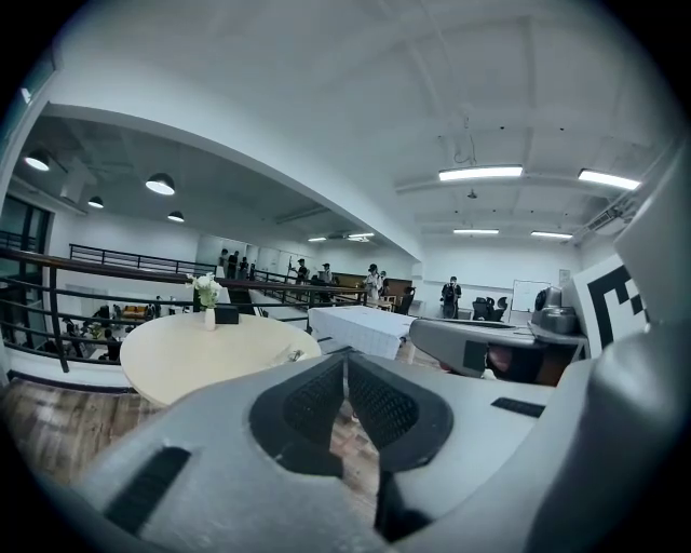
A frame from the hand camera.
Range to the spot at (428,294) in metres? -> about 5.23 m
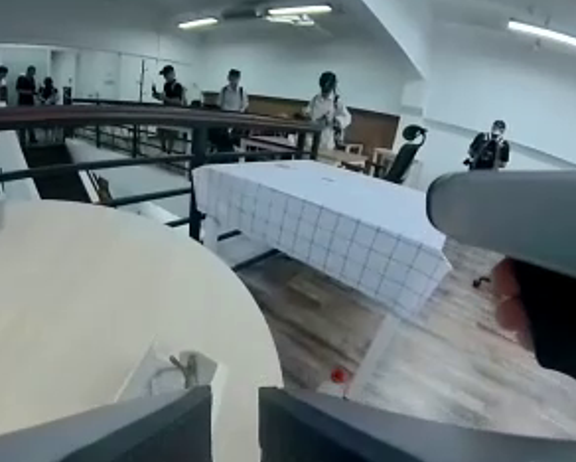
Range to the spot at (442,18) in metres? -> about 4.10 m
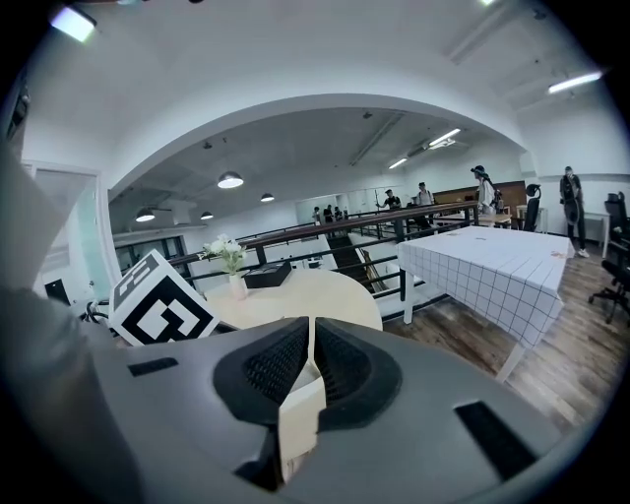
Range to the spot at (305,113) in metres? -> about 2.45 m
